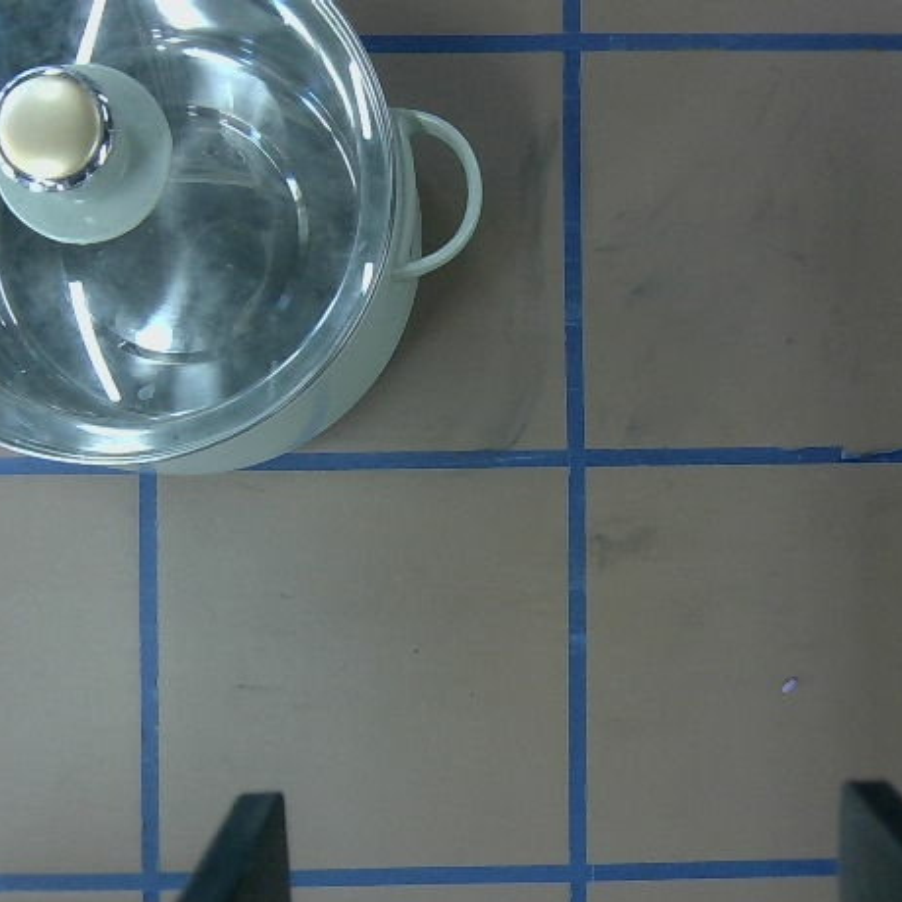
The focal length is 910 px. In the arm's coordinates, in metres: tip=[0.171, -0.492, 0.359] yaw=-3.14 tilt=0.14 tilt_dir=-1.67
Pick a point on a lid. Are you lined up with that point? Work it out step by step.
Lid: pixel (142, 344)
Spot straight below the gripper: (504, 601)
Offset right in the image ≈ -0.176 m
Offset up in the image ≈ 0.134 m
Image right, in the arm's axes = (cos(yaw), sin(yaw)) = (cos(-3.14), sin(-3.14)) = (-1.000, -0.002)
Image up, in the arm's axes = (-sin(yaw), cos(yaw)) = (0.002, -1.000)
Move = offset right × image right + offset up × image up = -0.176 × (-1.000, -0.002) + 0.134 × (0.002, -1.000) = (0.176, -0.134) m
New position = tip + move = (0.171, -0.492) + (0.176, -0.134) = (0.347, -0.626) m
Distance to move = √(0.176² + (-0.134)²) = 0.221 m
Lined up (within 0.02 m)? 0.221 ≥ 0.02, so no
